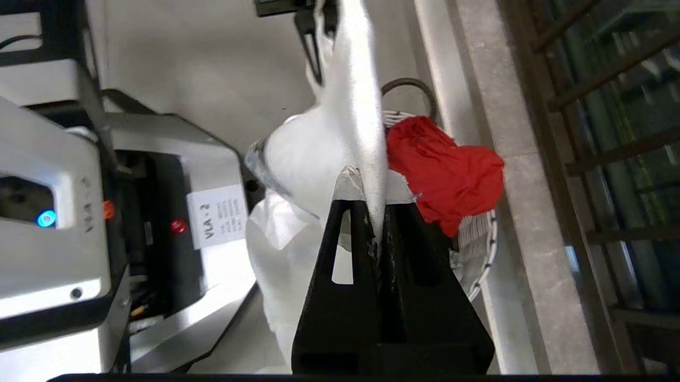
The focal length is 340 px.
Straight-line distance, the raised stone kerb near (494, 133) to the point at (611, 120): 18.8 cm.
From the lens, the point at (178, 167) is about 64.5 cm away.
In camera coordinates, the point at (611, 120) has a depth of 57.6 cm.
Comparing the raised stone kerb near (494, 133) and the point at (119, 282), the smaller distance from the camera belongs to the point at (119, 282).
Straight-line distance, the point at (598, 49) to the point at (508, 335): 58.0 cm.
